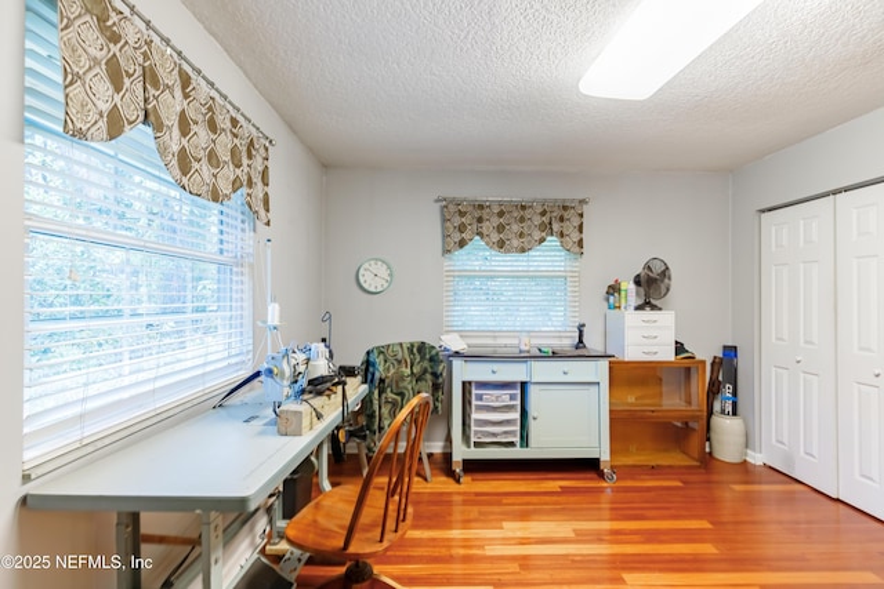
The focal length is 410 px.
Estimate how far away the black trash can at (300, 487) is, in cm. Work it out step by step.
Opposite edges: (311, 456), (284, 519)
Physical size ≈ 34.9 cm
Size in the image = √((311 − 284)² + (519 − 456)²) = 69 px
Depth = focal length × physical size / size in the image = 410 × 34.9 / 69 = 207.4 cm
